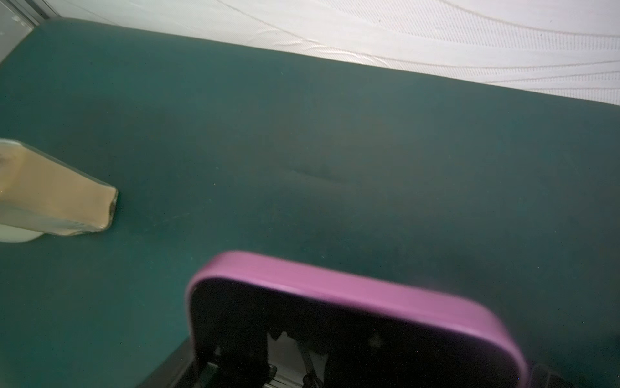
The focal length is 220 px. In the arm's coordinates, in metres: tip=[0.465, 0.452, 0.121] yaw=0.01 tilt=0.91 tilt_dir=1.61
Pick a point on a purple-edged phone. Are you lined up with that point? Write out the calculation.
Purple-edged phone: at (436, 341)
Spot straight below the gripper: (323, 305)
Gap right in the picture ~ 0.026 m
Gap up in the picture ~ -0.003 m
Picture right, in the arm's axes = (cos(yaw), sin(yaw)) = (cos(0.01), sin(0.01)) = (1.000, 0.010)
Picture up, in the arm's axes = (-sin(yaw), cos(yaw)) = (-0.010, 1.000)
Move = gap right * picture right + gap up * picture up = 0.026 * (1.000, 0.010) + (-0.003) * (-0.010, 1.000) = (0.026, -0.003) m
Goal = tip + move = (0.465, 0.452) + (0.026, -0.003) = (0.491, 0.449) m
Length of the move = sqrt(0.026**2 + (-0.003)**2) = 0.026 m
Lined up (within 0.02 m)? 0.026 >= 0.02, so no
